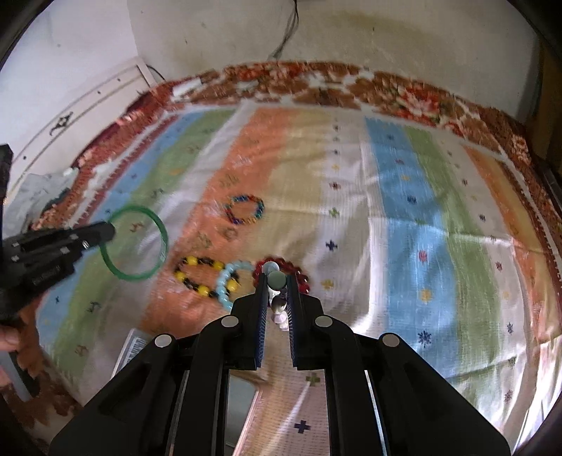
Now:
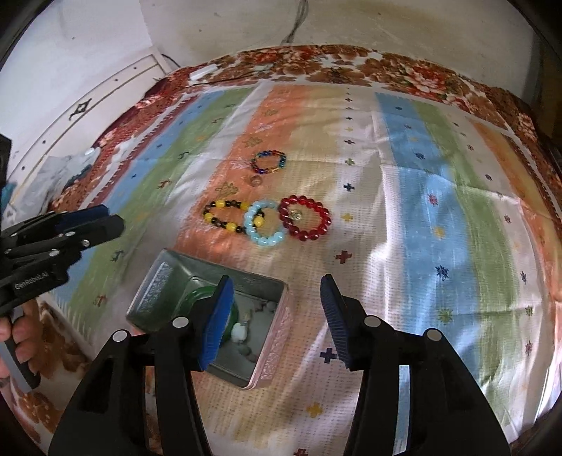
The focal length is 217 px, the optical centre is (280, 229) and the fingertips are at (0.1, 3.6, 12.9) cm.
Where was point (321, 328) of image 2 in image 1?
[296, 403]
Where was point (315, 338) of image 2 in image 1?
[290, 412]
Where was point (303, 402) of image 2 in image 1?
out of view
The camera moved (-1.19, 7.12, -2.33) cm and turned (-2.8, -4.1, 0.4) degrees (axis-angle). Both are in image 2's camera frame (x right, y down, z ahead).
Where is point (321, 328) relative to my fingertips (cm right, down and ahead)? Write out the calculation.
In image 1: (296, 403)
Lens distortion: too large to triangulate
Depth by eye ~ 20.0 cm
Right of the camera ~ 4.2 cm
Down from the camera ~ 10.0 cm
Offset = (right, down, depth) - fingertips = (4.2, 10.0, 20.0) - (0.1, 3.6, 12.9) = (4.1, 6.4, 7.1) cm
Would the fingertips close on that exact spot? no
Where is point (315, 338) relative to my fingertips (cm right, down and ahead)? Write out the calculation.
In image 1: (290, 412)
Lens distortion: too large to triangulate
Depth by eye ~ 19.5 cm
Right of the camera ~ 3.6 cm
Down from the camera ~ 10.9 cm
Offset = (right, down, depth) - fingertips = (3.6, 10.9, 19.5) - (0.1, 3.6, 12.9) = (3.5, 7.3, 6.6) cm
Would the fingertips close on that exact spot? no
